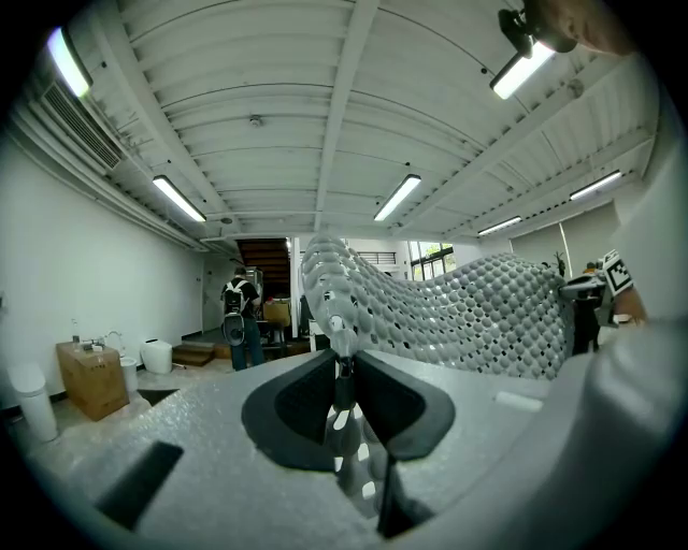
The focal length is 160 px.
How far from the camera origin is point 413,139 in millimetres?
1344

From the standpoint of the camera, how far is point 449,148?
140.1 cm

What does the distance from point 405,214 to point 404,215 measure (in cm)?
4.7

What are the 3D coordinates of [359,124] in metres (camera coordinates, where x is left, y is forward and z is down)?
(-0.168, 1.208, -1.393)

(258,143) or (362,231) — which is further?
(362,231)

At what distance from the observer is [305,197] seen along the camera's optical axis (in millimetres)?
2369

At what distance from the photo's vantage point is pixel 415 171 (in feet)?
6.07

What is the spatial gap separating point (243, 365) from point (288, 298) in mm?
1912

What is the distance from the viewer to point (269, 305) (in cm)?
295.2

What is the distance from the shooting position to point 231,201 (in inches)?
85.61

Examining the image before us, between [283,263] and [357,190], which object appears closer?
[357,190]

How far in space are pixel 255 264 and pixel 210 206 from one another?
1989 millimetres

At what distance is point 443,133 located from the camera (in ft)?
3.98

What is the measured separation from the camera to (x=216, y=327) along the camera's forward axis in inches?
145.72

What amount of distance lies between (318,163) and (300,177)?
1.133 ft

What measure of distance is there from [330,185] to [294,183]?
0.51m

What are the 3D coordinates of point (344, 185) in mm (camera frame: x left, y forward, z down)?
(-40, 2169, -1245)

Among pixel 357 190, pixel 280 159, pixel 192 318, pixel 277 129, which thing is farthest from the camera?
pixel 192 318

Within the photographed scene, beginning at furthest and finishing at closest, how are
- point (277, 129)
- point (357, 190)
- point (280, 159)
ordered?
1. point (357, 190)
2. point (280, 159)
3. point (277, 129)

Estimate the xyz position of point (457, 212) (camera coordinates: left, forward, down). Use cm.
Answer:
(-246.3, 291.4, -127.1)

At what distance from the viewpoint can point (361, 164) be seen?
1.77m

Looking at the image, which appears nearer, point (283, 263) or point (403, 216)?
point (403, 216)

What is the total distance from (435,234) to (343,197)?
10.103ft
